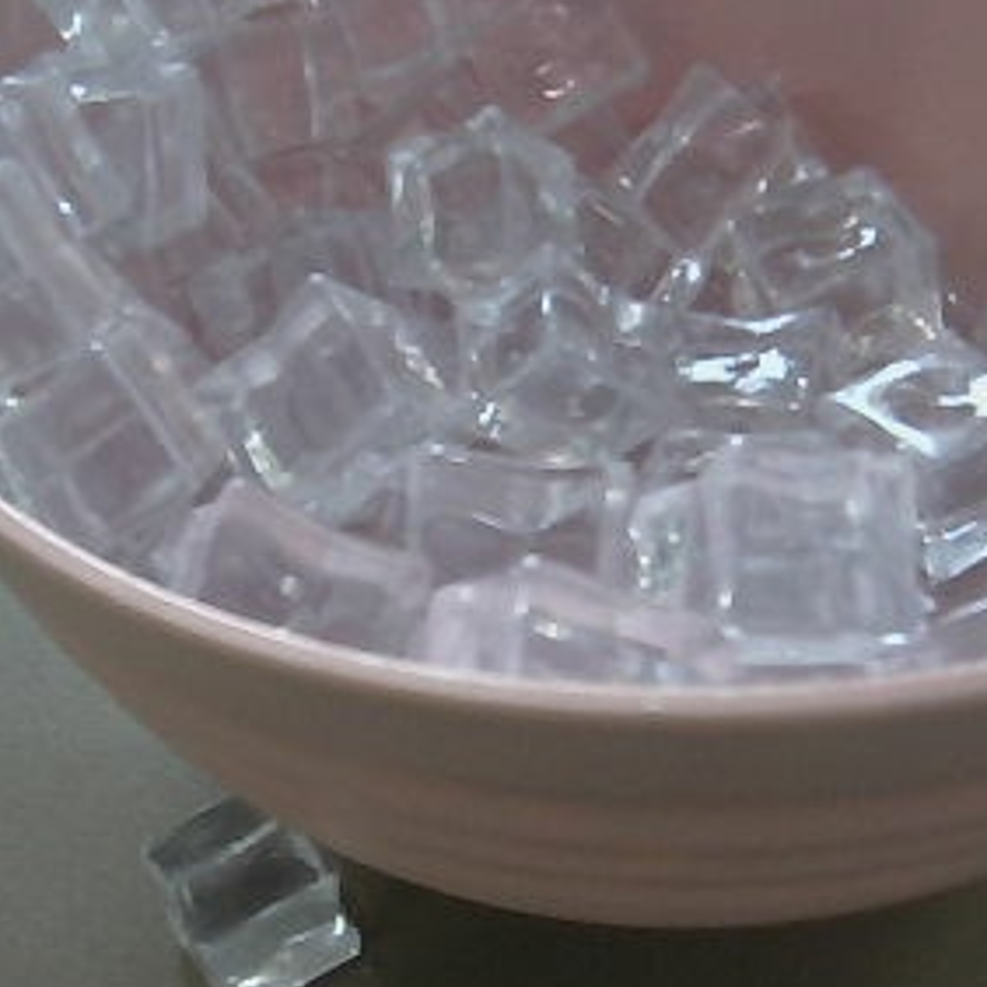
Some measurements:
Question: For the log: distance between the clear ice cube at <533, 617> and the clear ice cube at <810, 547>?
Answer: About 3.1 centimeters

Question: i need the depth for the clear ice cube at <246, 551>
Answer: About 16.9 centimeters

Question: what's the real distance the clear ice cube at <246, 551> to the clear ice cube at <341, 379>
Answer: About 5.4 centimeters

